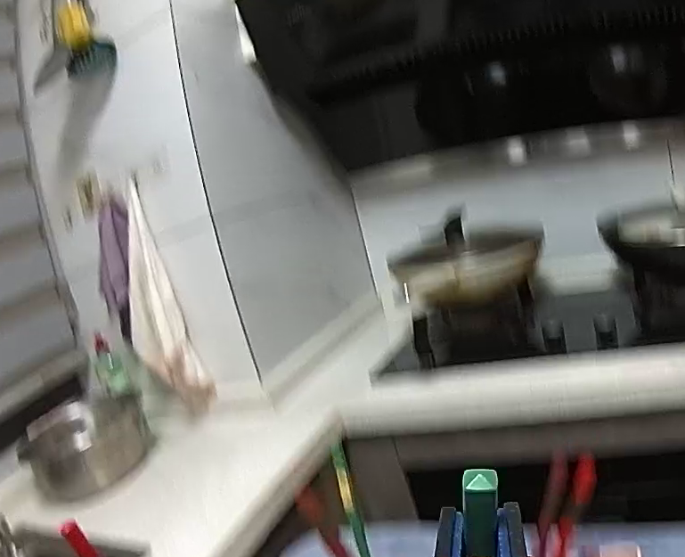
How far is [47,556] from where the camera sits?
0.739 meters

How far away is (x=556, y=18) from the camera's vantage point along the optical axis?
870 mm

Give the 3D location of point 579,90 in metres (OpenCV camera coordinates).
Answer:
(0.470, -0.419, 1.051)

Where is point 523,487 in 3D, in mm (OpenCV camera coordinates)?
(293, 343, 829)

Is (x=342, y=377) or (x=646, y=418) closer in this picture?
(x=646, y=418)

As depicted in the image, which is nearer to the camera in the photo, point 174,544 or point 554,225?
point 174,544

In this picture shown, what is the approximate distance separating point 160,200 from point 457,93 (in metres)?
0.643

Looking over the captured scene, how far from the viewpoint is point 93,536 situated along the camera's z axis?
0.713 meters

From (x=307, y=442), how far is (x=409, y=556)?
298 mm

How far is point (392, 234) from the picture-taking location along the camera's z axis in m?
1.449

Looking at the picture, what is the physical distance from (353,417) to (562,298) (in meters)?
0.586

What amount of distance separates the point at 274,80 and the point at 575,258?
81.2 centimetres

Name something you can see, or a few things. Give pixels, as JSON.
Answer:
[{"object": "green chopstick", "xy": [479, 503]}]

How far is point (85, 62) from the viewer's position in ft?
3.035

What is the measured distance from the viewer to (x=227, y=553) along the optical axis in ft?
1.999

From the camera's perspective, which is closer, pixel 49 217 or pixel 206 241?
pixel 206 241

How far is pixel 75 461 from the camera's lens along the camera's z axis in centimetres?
82.3

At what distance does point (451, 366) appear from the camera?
0.961 metres
